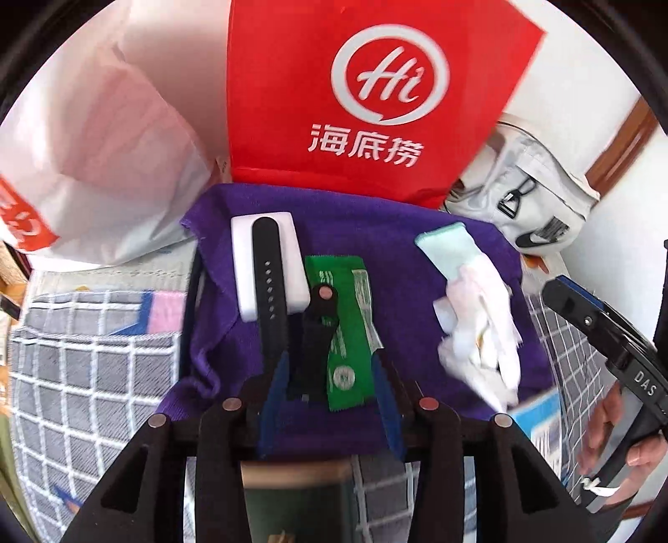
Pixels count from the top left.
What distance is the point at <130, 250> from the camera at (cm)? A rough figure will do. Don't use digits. sixteen centimetres
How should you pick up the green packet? Grip it gently by an edge so you don't squeeze or tear it.
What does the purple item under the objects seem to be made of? Soft, fuzzy fabric
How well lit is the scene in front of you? Brightly and fairly evenly lit
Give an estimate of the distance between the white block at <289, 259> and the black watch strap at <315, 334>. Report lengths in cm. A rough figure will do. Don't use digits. six centimetres
